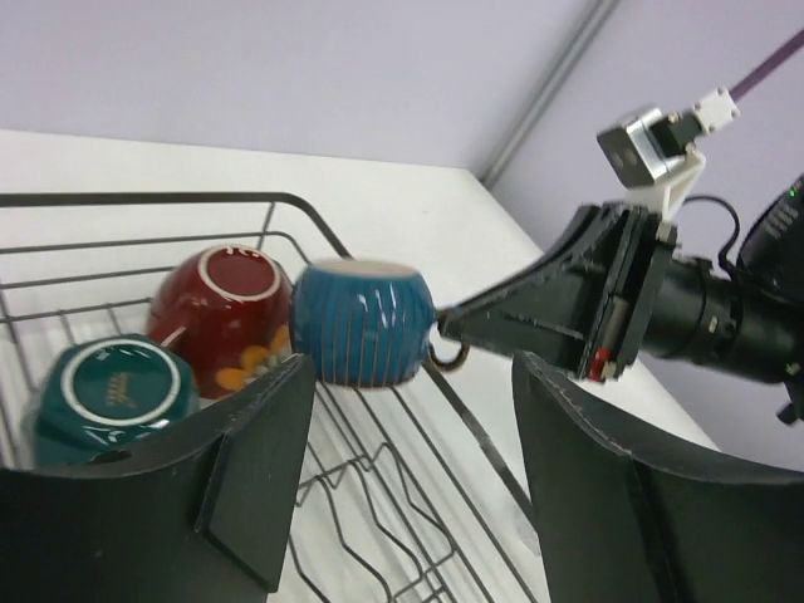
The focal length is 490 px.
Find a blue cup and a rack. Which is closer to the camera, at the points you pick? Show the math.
Blue cup: at (364, 314), depth ≈ 24.6 cm
Rack: at (372, 539), depth ≈ 36.6 cm
Depths: 24.6 < 36.6
Answer: blue cup
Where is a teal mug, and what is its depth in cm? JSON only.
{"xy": [113, 390], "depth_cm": 22.2}
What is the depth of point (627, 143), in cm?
27.2
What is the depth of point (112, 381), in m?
0.224
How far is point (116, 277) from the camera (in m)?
0.419
